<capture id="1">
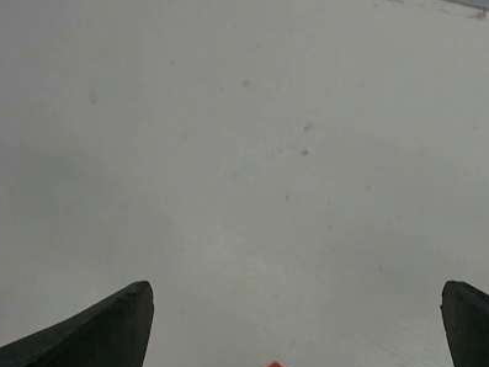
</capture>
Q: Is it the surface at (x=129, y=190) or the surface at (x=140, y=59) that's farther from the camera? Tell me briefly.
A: The surface at (x=140, y=59) is farther.
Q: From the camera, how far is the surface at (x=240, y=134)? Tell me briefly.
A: 48.1 centimeters, roughly.
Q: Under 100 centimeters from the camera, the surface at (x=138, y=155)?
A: yes
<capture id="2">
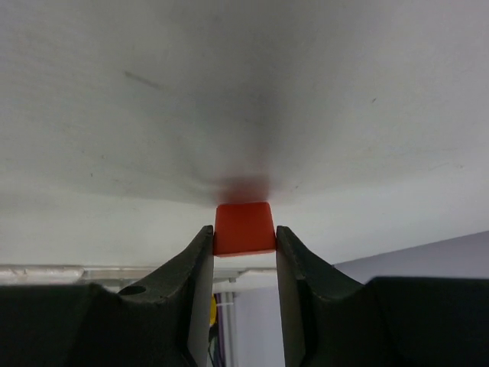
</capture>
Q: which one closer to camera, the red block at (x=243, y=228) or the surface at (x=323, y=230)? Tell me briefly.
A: The closer one is the red block at (x=243, y=228).
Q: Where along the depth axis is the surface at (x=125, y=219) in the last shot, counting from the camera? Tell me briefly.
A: Around 15.7 centimeters.
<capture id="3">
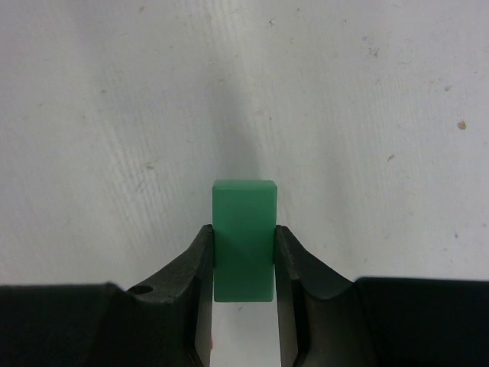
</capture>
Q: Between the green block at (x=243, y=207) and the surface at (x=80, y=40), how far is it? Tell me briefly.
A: My estimate is 11.6 centimeters.
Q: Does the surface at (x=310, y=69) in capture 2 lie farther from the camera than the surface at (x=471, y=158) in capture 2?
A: no
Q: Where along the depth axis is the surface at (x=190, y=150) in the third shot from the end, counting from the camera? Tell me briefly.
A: 49.4 centimeters, roughly.
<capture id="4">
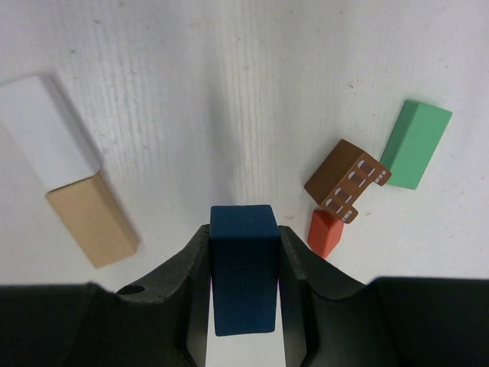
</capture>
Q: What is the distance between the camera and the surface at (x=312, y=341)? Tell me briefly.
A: The surface at (x=312, y=341) sits about 7.1 centimeters away.
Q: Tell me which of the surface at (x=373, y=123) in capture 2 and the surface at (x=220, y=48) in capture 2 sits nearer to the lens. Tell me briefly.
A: The surface at (x=220, y=48) in capture 2 is nearer the lens.
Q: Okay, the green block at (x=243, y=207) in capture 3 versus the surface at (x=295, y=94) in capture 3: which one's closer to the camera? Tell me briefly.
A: The green block at (x=243, y=207) in capture 3, I think.
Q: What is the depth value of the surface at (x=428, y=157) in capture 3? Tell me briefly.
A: I'd say 18.0 centimeters.
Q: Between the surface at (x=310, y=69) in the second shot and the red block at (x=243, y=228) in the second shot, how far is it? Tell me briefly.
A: About 8.1 centimeters apart.
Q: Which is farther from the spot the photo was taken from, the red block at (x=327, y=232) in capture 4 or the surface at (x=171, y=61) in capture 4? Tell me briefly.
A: Probably the red block at (x=327, y=232) in capture 4.
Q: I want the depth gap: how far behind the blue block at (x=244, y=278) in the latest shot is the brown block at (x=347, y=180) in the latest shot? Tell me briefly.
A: About 5.7 centimeters.
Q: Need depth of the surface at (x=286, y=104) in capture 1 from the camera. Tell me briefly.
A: The surface at (x=286, y=104) in capture 1 sits about 47.9 centimeters away.
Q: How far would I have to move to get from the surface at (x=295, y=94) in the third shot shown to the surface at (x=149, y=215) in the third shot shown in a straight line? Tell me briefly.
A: Straight line: 10.6 centimeters.
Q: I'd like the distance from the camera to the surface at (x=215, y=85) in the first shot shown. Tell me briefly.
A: The surface at (x=215, y=85) in the first shot shown sits about 52.1 centimeters away.
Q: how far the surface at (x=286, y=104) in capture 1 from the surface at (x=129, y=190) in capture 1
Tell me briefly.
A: Best guess: 17.7 centimeters.
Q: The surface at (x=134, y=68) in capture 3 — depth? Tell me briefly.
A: That's 15.3 centimeters.
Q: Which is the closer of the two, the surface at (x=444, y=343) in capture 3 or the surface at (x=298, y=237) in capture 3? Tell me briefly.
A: The surface at (x=444, y=343) in capture 3, by the look of it.
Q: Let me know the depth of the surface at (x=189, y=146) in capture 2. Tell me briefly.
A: Looks like 9.5 centimeters.
